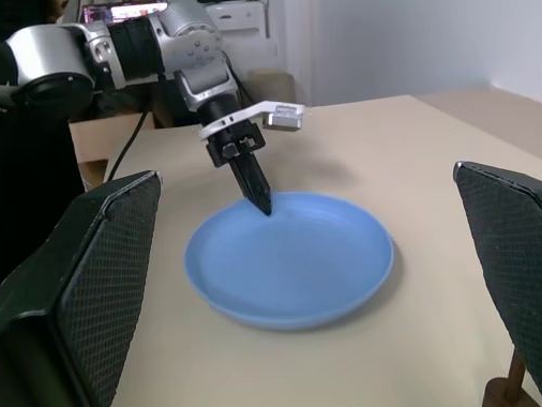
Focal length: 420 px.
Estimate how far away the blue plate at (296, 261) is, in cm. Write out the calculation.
Physical span ≈ 17.7 cm
Edges: (184, 261), (392, 261)
Span in pixels = 392 − 184 = 208 px
Distance from the camera = focal length × physical span / span in pixels = 420 × 17.7 / 208 = 35.7 cm
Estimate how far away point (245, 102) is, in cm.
52.8
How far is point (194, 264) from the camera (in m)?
0.373
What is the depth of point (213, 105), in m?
0.453
